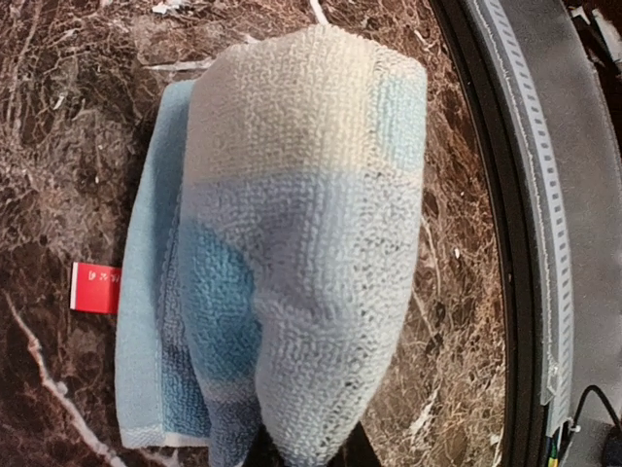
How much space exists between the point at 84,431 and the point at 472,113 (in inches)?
10.11

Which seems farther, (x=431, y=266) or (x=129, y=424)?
(x=431, y=266)

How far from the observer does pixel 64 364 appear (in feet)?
0.284

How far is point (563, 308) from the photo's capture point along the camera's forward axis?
0.727 feet

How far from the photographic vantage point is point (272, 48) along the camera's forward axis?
6.2 cm

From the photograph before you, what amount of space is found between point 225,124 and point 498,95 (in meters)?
0.225

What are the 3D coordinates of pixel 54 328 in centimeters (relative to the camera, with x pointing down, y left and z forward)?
(3.1, 8.2, 8.7)

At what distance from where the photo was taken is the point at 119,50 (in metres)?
0.102

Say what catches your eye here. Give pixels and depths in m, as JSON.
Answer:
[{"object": "red tag", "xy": [94, 288], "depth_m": 0.094}]

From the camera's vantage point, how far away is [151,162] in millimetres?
97

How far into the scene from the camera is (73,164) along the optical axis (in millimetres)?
94

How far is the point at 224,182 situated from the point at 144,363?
0.213ft

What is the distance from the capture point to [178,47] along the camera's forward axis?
112mm

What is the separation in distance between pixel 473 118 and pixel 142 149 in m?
0.189

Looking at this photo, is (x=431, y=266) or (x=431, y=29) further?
(x=431, y=29)

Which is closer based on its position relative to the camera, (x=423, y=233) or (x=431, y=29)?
(x=423, y=233)

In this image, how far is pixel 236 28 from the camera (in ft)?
0.403

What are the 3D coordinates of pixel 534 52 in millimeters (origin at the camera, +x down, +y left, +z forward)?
(-190, -240, 253)
